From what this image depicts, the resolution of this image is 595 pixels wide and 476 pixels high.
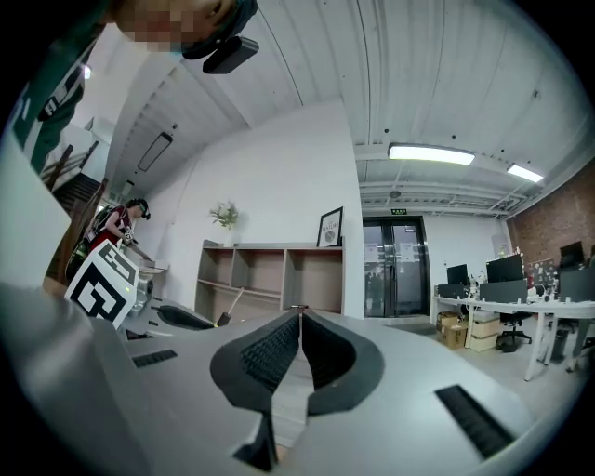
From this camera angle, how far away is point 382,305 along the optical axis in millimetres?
2799

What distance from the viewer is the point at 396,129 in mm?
1359

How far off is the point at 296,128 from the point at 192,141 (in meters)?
1.803

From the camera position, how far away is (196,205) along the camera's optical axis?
48.99 inches

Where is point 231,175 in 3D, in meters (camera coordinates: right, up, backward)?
(-0.674, 0.589, -1.185)

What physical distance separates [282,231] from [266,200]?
278 millimetres

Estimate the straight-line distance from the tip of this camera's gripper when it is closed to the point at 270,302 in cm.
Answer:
73.1

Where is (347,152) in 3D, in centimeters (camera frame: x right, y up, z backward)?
(31.7, 58.9, -86.7)

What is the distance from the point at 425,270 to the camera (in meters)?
2.691

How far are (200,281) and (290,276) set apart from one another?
0.625 meters

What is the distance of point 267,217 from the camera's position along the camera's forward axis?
0.905 metres

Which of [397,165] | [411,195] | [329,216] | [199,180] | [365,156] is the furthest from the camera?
[411,195]

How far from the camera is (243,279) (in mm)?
770

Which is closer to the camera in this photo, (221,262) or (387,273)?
(221,262)

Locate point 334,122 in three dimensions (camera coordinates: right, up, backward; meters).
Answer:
(0.282, 1.005, -1.005)

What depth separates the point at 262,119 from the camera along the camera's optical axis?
1378 millimetres

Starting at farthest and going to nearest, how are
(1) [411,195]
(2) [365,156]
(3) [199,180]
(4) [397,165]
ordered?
(1) [411,195] > (4) [397,165] > (2) [365,156] > (3) [199,180]

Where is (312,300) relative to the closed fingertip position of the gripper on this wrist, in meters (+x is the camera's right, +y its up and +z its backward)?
(0.062, -0.269, -0.562)

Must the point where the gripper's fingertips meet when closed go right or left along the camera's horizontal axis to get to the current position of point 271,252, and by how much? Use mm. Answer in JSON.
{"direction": "left", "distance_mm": 166}

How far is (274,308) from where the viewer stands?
0.724 m

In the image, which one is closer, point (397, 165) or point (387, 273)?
point (397, 165)

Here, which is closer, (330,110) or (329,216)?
(329,216)

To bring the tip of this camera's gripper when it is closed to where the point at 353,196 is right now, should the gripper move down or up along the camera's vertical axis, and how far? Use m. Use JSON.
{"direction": "up", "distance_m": 0.287}

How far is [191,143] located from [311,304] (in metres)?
2.764

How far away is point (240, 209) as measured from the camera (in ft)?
3.295

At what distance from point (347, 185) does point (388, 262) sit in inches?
118.06

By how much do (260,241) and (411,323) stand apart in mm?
3803
